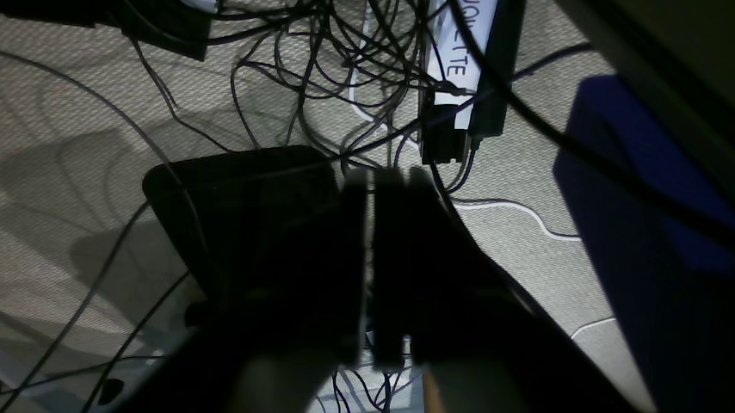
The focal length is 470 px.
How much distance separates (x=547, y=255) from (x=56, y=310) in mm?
864

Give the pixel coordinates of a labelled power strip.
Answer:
(449, 38)

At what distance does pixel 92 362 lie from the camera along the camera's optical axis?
2.935ft

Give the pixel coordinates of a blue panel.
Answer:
(653,257)

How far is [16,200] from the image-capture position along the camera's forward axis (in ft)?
2.199

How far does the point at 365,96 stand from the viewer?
0.584 meters

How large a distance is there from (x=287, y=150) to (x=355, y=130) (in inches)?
3.71

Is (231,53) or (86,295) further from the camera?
(86,295)

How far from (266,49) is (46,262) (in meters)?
0.506

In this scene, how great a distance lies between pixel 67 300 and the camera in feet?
2.620

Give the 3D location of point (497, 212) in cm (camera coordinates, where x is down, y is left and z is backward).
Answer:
(1.1, -21.7, -76.8)

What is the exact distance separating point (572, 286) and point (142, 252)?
763 millimetres

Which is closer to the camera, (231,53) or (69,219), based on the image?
(231,53)

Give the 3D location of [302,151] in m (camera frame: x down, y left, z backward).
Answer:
(-0.072, 0.085, -0.629)

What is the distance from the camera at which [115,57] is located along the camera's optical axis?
550 mm

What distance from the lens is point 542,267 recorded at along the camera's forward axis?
33.39 inches

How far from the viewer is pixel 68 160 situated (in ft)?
2.074

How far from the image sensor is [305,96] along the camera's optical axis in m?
0.585
